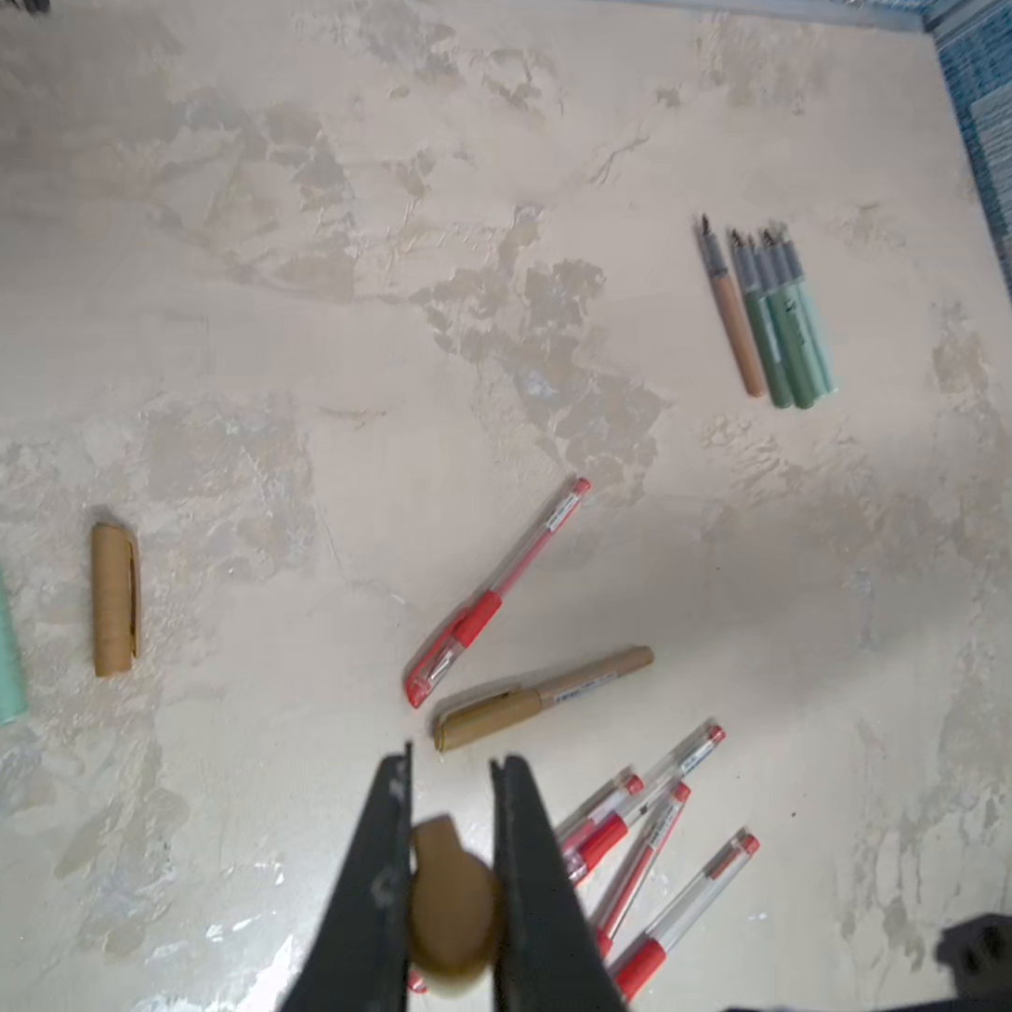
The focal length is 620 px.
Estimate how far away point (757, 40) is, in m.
0.50
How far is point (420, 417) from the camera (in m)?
0.34
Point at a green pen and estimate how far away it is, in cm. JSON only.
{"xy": [737, 245], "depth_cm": 44.9}
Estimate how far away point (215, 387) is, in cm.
29.6
